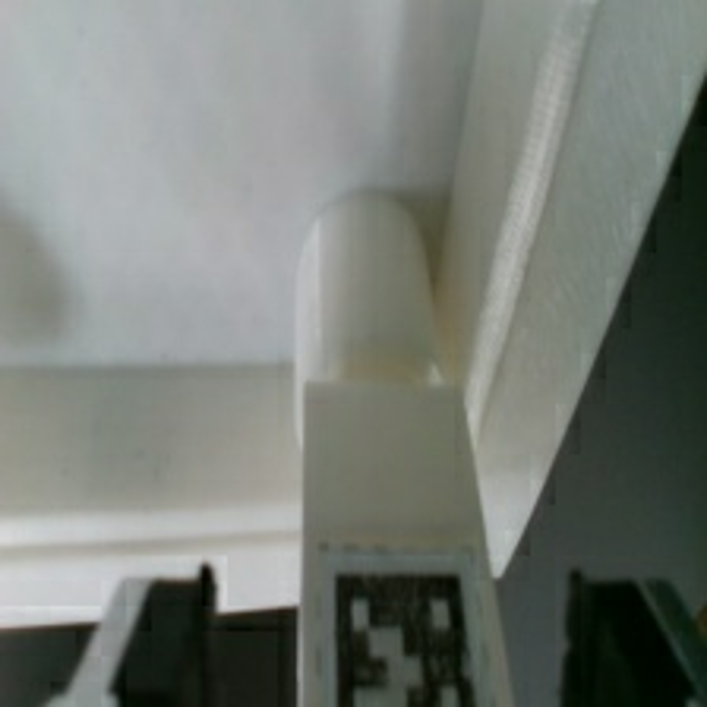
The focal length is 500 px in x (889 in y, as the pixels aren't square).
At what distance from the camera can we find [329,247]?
4.47 inches

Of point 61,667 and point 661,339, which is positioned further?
point 61,667

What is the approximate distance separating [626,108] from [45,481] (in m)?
0.13

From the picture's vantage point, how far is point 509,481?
126 millimetres

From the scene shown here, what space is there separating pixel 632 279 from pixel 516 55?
0.08 meters

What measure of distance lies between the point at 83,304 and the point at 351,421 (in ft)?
0.24

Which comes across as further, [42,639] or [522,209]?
[42,639]

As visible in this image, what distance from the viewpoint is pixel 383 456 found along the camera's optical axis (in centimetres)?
9.0

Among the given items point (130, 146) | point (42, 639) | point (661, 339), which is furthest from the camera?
point (42, 639)

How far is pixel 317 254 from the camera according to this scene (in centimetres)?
11.5

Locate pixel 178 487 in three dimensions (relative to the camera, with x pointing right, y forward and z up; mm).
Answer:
(-44, 122, -19)

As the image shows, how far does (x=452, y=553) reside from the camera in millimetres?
72

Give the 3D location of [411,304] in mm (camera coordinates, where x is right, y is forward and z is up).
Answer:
(12, 108, 5)

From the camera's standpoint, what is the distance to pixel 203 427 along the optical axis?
129 millimetres

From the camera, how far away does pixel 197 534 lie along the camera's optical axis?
0.12 meters

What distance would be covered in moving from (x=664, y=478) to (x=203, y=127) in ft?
0.59

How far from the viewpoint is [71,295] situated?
0.12 m

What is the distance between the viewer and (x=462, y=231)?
0.11 m

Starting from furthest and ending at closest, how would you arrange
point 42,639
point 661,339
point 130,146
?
point 42,639 → point 661,339 → point 130,146

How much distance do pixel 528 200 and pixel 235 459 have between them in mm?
79

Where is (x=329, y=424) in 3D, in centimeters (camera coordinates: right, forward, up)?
(-0.5, 9.2, -0.8)

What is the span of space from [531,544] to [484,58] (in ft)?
0.46

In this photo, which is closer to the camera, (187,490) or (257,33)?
(257,33)
